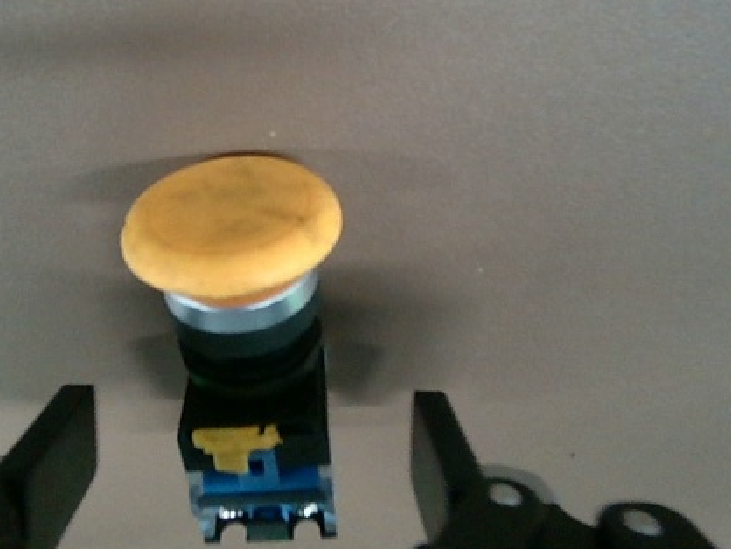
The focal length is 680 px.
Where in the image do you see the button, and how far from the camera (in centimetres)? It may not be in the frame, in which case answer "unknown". (233, 222), 11.2 cm
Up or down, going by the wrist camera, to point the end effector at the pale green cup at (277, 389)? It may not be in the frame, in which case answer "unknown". unknown
